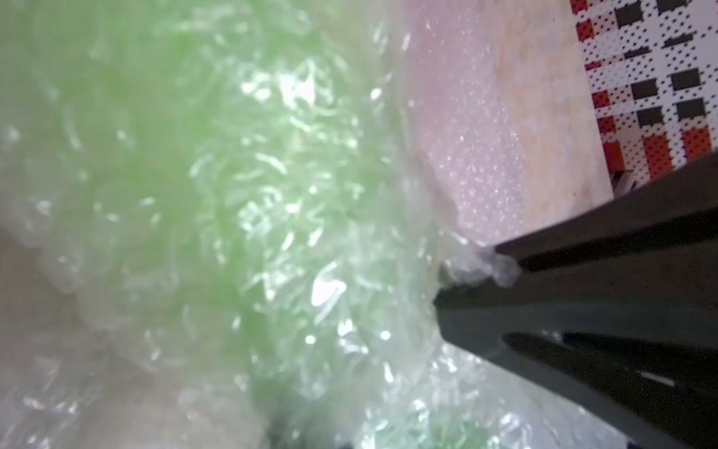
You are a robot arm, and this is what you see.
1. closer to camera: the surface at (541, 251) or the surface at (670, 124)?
The surface at (541, 251)
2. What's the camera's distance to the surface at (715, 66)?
456mm
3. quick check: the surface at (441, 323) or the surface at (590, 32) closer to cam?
The surface at (441, 323)
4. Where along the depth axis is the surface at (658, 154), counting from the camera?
520mm
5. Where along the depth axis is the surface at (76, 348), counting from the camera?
98mm
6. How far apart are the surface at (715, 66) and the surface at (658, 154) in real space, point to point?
98mm
